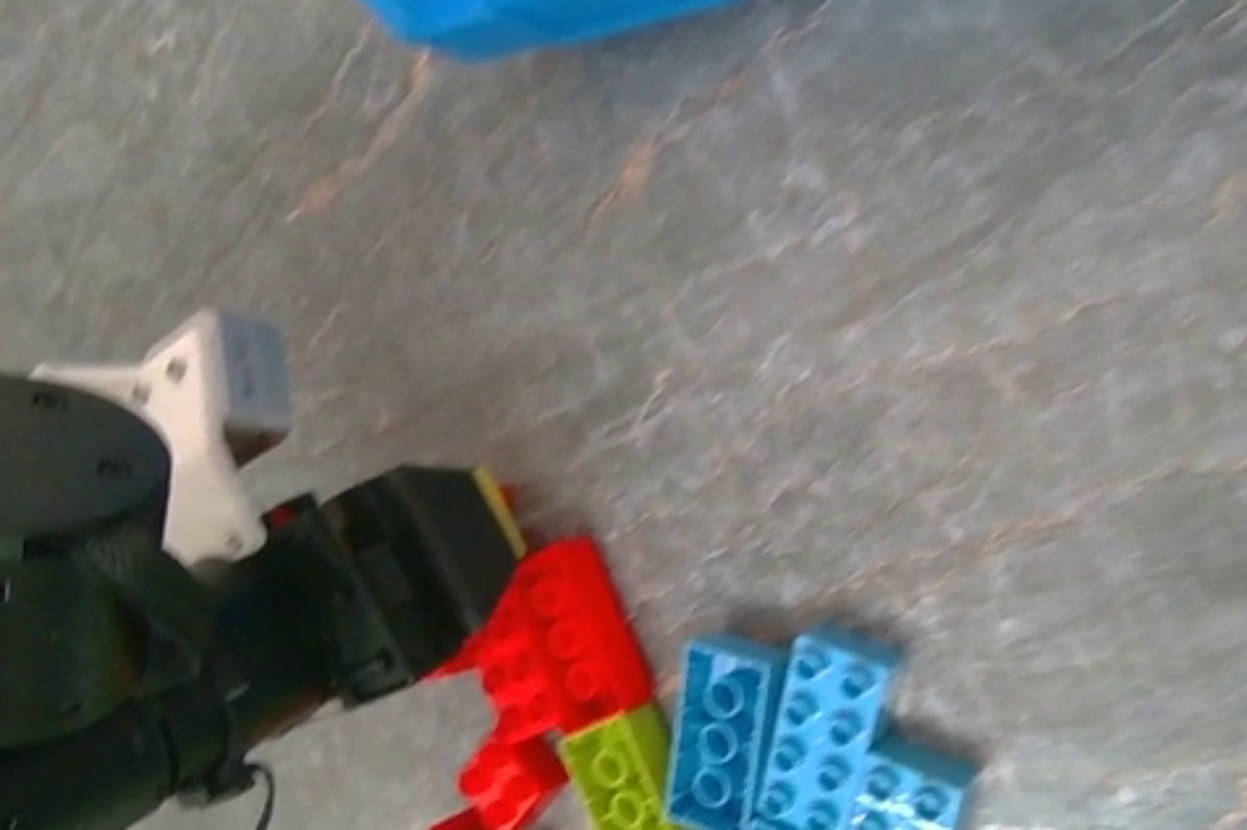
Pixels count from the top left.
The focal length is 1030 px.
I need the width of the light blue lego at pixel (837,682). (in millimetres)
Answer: 31 millimetres
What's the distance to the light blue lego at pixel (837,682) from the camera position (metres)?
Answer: 0.318 metres
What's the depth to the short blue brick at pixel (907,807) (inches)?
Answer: 12.2 inches
